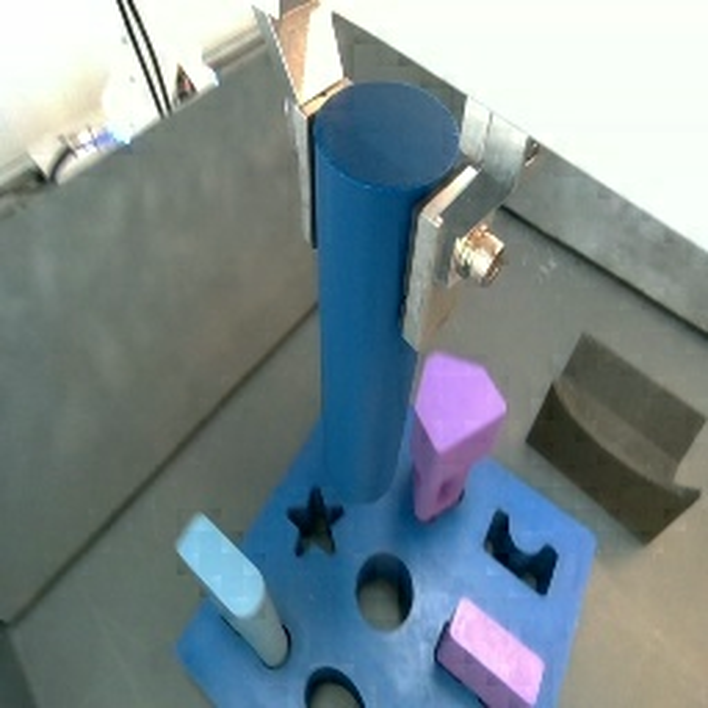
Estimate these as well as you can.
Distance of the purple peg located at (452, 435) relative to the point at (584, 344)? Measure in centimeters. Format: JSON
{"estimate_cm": 26.4}
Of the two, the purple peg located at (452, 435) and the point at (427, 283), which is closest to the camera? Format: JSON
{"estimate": "point at (427, 283)"}
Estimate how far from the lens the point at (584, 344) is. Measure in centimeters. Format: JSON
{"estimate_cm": 44.5}
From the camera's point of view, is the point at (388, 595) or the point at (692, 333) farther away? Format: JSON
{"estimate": "point at (692, 333)"}
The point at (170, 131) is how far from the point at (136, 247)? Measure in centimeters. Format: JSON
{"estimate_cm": 9.3}
